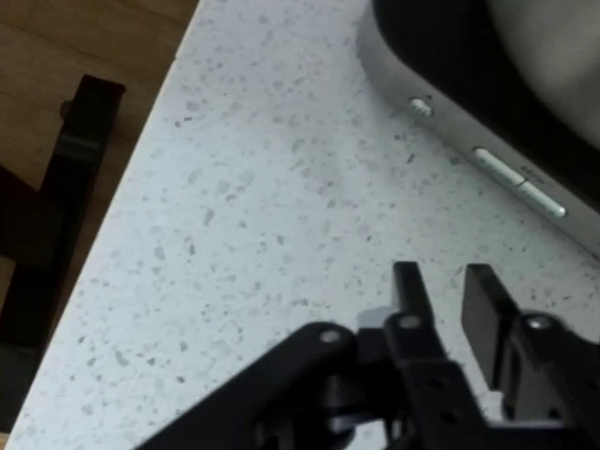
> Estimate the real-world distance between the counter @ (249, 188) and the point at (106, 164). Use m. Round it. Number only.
0.97
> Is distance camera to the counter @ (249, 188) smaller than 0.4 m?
yes
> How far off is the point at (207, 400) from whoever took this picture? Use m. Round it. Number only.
0.10
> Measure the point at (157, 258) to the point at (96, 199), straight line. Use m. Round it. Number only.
0.95
